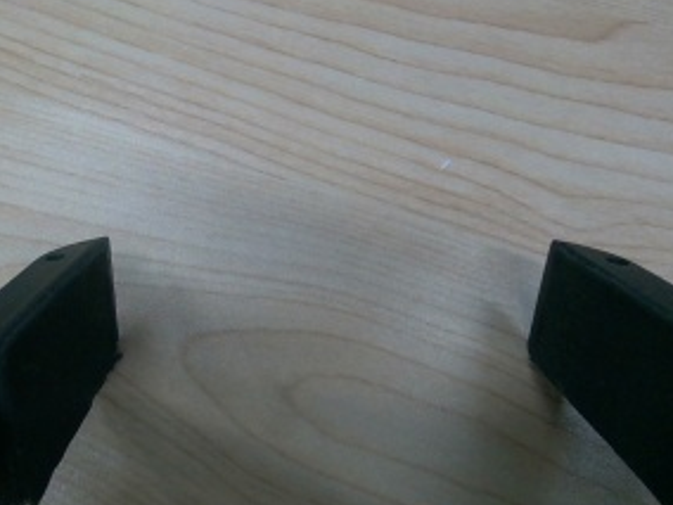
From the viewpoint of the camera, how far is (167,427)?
3.63 inches

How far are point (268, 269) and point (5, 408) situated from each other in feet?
0.194

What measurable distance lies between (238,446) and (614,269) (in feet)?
0.224

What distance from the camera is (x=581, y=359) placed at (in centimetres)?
8.3

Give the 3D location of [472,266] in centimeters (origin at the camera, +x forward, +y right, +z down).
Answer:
(11.3, 2.8, 0.3)

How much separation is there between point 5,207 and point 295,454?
0.273ft

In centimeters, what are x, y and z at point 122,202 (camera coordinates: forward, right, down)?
(11.2, -4.9, -1.1)

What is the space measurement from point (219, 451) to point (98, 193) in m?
0.063

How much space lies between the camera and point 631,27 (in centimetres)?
15.3

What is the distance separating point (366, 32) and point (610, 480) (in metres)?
0.117

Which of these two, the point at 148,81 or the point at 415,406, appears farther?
the point at 148,81

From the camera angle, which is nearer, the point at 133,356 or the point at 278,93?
the point at 133,356

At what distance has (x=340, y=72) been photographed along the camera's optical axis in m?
0.135

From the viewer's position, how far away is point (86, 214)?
0.359 feet

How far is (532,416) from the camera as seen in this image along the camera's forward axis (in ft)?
0.332

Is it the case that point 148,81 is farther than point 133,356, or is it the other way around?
point 148,81

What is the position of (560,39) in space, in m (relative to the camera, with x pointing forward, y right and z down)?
(0.148, 0.060, -0.058)

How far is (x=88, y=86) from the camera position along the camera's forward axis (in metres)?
0.125

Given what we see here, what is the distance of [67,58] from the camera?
0.129 meters

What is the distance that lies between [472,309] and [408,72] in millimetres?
66

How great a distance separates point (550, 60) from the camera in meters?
0.144
